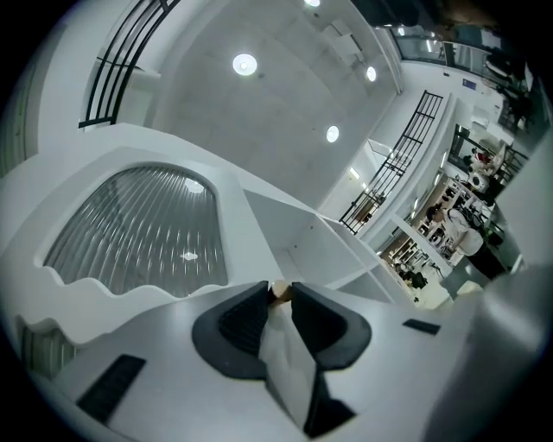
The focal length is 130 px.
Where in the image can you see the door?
(139, 228)

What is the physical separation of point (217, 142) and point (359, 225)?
5688 mm

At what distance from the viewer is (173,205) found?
146 mm

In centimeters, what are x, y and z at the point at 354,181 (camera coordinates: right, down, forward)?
(386.4, -190.3, 584.2)

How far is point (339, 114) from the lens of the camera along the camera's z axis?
380.6 centimetres

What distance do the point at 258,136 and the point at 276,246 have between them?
4.325 meters

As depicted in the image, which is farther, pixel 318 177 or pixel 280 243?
pixel 318 177

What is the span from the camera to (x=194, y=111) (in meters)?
2.625

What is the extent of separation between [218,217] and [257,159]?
475.5 centimetres

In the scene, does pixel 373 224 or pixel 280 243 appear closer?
pixel 280 243

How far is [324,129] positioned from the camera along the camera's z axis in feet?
13.701

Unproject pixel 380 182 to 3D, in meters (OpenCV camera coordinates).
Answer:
(4.200, -1.515, 4.405)

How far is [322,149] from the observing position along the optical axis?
187.02 inches

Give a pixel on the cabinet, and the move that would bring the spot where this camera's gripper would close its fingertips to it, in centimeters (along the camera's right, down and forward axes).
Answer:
[333, 249], offset (21.6, 6.6, 37.5)

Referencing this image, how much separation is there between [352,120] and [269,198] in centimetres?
605.6

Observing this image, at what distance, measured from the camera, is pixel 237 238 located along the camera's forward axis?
0.488 ft

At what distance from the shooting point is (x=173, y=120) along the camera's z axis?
251.3 cm

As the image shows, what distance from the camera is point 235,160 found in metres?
4.100

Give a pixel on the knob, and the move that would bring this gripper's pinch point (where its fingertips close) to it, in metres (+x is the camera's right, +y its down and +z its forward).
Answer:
(281, 292), offset (-0.005, 0.009, -0.007)

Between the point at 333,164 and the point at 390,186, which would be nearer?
the point at 390,186
